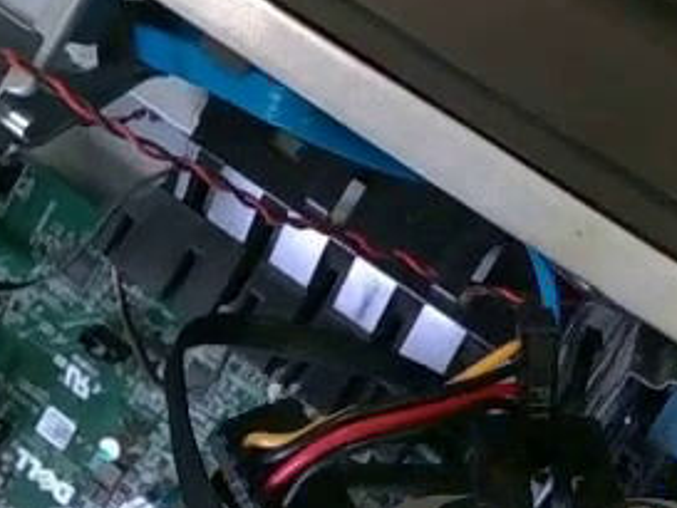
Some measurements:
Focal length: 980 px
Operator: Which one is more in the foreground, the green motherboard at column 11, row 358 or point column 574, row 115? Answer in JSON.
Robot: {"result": "point column 574, row 115"}
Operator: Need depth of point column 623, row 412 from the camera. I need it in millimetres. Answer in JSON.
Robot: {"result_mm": 174}
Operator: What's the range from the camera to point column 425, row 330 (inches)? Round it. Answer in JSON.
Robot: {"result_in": 10}
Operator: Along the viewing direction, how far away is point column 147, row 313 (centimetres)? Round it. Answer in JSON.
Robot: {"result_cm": 36}
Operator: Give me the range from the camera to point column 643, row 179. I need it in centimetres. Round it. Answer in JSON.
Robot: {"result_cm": 15}
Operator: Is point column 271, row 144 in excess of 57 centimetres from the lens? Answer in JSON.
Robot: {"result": false}
